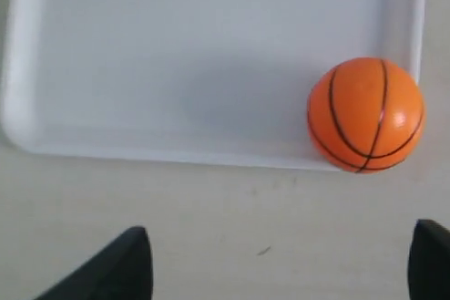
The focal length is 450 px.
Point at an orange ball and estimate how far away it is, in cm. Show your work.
Position in the image: (364, 116)
Endpoints: (307, 115), (424, 115)
Size in the image = 424 - 307 = 117 px
Physical size ≈ 5.6 cm
Depth = focal length × physical size / size in the image = 450 × 5.6 / 117 = 21.5 cm
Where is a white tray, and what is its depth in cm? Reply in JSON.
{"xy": [173, 46], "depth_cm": 28.9}
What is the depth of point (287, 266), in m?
0.269
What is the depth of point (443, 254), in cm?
9.8
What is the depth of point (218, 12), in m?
0.285
